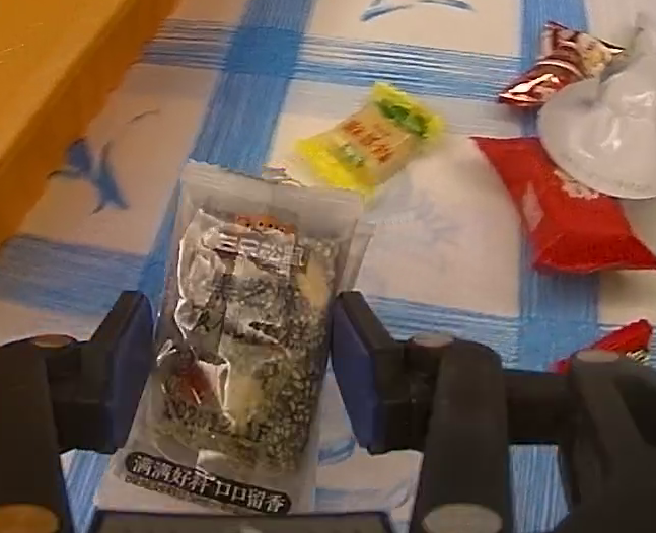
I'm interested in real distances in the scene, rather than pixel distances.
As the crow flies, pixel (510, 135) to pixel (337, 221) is 0.12m.
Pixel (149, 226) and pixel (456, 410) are 0.17m apart.
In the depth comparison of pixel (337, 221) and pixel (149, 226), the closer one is pixel (337, 221).
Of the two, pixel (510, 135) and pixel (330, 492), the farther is pixel (510, 135).
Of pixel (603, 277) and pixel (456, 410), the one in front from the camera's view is pixel (456, 410).
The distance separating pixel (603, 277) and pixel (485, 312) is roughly 0.04m.
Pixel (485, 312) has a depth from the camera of 0.23m.
